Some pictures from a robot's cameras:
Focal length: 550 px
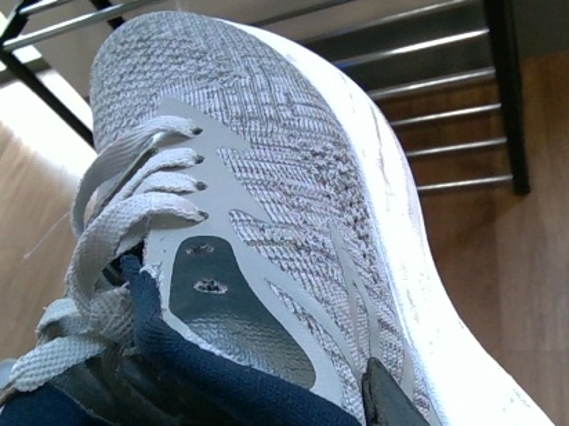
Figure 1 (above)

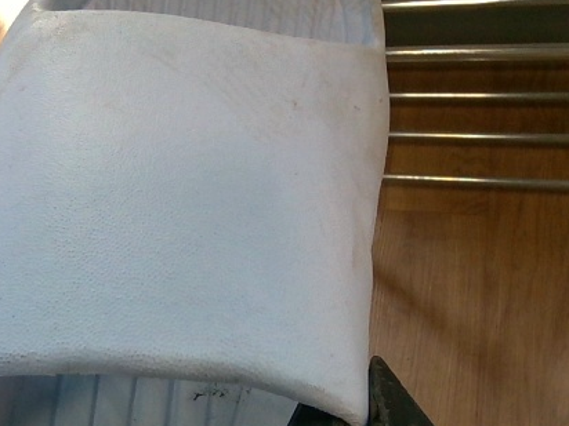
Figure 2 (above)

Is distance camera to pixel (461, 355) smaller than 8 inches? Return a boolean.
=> false
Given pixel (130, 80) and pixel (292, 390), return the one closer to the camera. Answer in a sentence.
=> The closer one is pixel (292, 390).
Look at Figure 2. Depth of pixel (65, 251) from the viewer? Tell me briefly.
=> Maybe 3.1 inches.
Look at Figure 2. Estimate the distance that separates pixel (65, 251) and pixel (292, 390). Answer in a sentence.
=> My estimate is 1.5 inches.
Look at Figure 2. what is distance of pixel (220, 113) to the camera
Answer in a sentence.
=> That's 3.8 inches.
